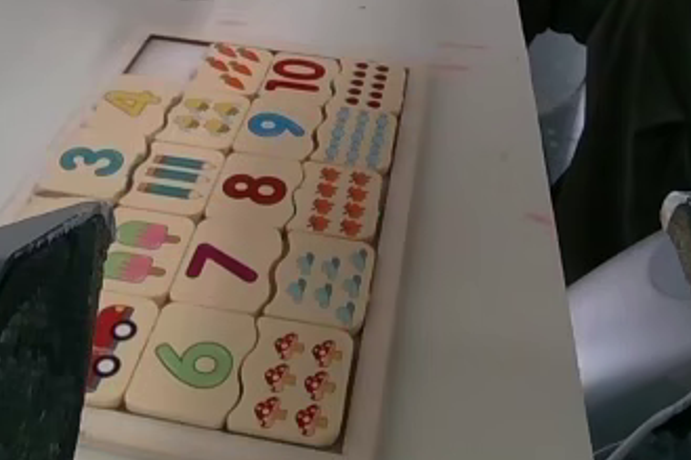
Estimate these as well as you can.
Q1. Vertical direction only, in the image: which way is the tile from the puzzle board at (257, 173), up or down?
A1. down

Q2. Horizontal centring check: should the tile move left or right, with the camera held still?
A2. right

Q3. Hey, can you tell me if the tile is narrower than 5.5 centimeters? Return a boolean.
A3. True

